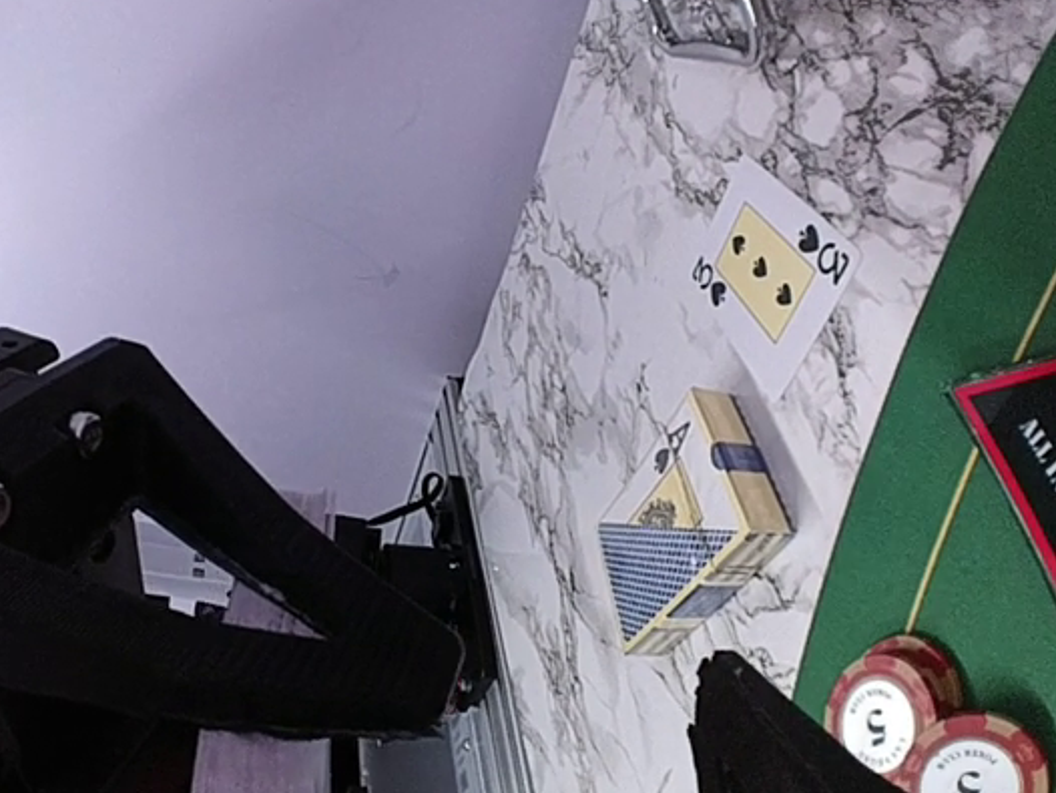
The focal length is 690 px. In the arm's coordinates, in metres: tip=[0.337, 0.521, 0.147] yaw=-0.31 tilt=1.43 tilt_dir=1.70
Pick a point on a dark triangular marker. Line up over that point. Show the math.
Dark triangular marker: at (1042, 416)
Going straight down, the gripper lands at: (970, 658)
Error right in the picture: about 0.046 m
Error up in the picture: about 0.041 m
Picture right, in the arm's axes = (cos(yaw), sin(yaw)) = (cos(-0.31), sin(-0.31)) = (0.952, -0.305)
Picture up, in the arm's axes = (-sin(yaw), cos(yaw)) = (0.305, 0.952)
Move = error right * picture right + error up * picture up = 0.046 * (0.952, -0.305) + 0.041 * (0.305, 0.952) = (0.056, 0.025) m
Target = tip + move = (0.337, 0.521) + (0.056, 0.025) = (0.393, 0.546) m
Length of the move = sqrt(0.056^2 + 0.025^2) = 0.061 m
Lined up already (within 0.02 m)? 0.061 >= 0.02, so no
